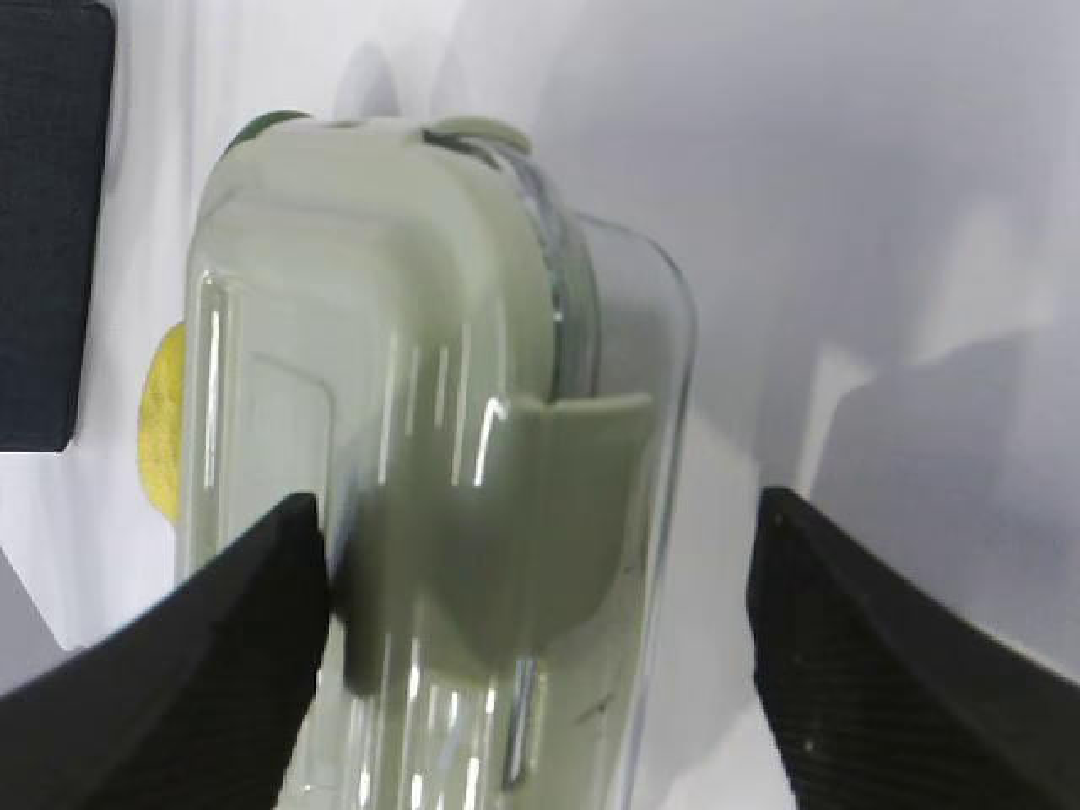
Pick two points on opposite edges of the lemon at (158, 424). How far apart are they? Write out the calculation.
True size ≈ 5.0 cm
Opposite edges: (157, 510), (161, 339)
Size in the image = √((161 − 157)² + (510 − 339)²) = 171 px
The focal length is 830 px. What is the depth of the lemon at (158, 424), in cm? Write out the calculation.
Depth = focal length × true size ÷ size in the image = 830 × 5.0 ÷ 171 = 24.3 cm
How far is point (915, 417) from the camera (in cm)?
11.8
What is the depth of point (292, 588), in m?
0.102
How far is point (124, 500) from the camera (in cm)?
38.4
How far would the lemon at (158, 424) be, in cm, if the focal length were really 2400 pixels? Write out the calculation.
Depth = focal length × true size ÷ size in the image = 2400 × 5.0 ÷ 171 = 70.2 cm
